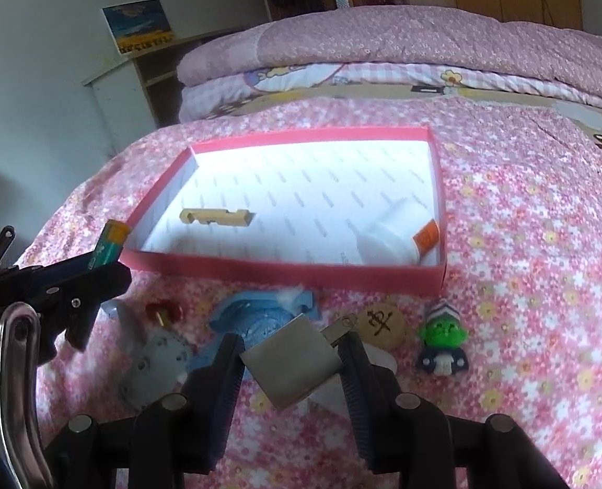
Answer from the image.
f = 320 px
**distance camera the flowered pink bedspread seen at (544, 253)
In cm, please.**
19.5 cm

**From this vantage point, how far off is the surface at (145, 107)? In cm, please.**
126.7 cm

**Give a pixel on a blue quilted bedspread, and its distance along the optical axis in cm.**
no blue quilted bedspread in this image

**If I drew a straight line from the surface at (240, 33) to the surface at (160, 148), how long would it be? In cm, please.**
51.3 cm

